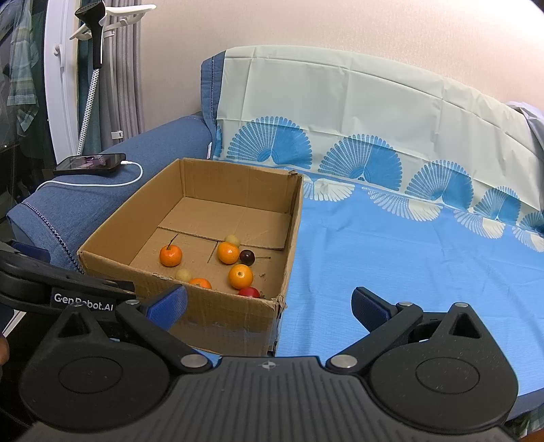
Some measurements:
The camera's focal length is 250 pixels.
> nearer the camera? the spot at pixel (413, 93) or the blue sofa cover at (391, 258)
The blue sofa cover at (391, 258).
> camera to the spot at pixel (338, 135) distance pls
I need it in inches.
28.3 inches.
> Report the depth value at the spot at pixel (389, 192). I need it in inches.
29.2 inches.
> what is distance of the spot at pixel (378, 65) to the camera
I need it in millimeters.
612 millimeters.
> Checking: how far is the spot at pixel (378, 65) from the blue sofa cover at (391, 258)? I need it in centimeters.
57.9 centimeters.
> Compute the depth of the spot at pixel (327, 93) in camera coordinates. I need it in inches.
26.7 inches.
